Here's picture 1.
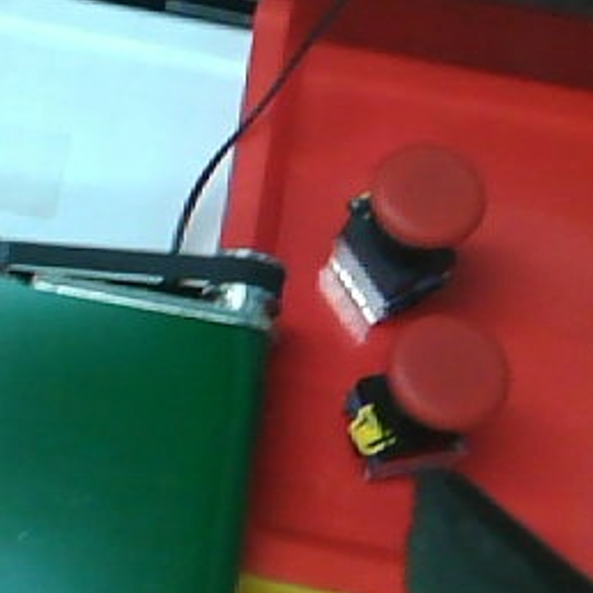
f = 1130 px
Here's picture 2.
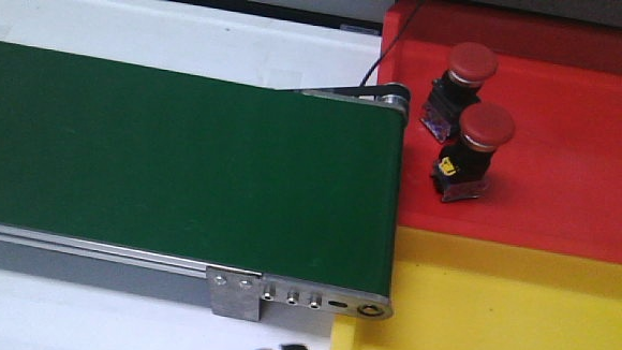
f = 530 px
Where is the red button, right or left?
right

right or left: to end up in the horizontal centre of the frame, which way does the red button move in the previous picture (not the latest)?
left

